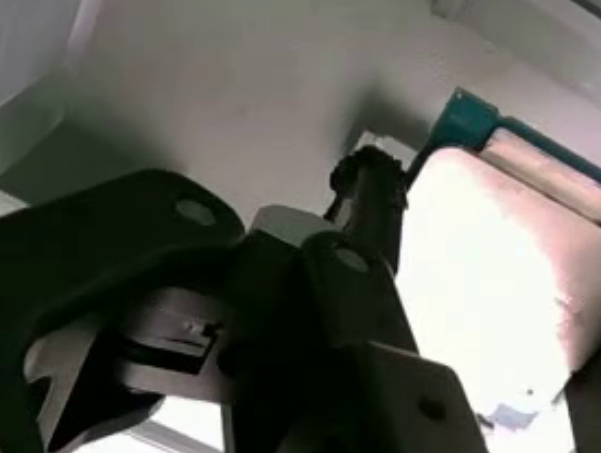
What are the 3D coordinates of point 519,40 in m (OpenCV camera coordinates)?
(0.047, -0.040, 0.186)

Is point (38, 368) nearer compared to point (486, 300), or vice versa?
point (38, 368)

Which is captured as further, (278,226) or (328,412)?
(278,226)

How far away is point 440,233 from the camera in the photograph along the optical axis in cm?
14.1

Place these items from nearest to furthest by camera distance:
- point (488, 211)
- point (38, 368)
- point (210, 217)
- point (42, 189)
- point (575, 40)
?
point (38, 368)
point (210, 217)
point (488, 211)
point (575, 40)
point (42, 189)

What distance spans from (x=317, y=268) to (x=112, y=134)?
0.134 metres

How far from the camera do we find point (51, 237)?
9.9cm

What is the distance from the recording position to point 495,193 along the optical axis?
13.7 cm

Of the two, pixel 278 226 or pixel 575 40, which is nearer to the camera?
pixel 278 226

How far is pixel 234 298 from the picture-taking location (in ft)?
0.358

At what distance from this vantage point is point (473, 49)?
201 mm

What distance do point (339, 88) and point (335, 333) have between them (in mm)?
125

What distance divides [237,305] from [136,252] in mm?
15

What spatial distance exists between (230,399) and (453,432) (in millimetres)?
36

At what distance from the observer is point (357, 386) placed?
88mm

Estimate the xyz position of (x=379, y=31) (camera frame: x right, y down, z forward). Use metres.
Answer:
(0.019, -0.045, 0.205)

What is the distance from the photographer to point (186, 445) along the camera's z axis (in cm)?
28.8

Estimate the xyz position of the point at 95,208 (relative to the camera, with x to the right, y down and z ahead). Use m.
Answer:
(-0.023, -0.002, 0.106)

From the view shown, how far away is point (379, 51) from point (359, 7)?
0.42 inches

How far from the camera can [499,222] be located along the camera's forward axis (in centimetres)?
13.9

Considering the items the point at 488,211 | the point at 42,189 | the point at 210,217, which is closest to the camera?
the point at 210,217

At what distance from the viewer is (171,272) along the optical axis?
0.341 ft

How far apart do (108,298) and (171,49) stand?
5.17 inches
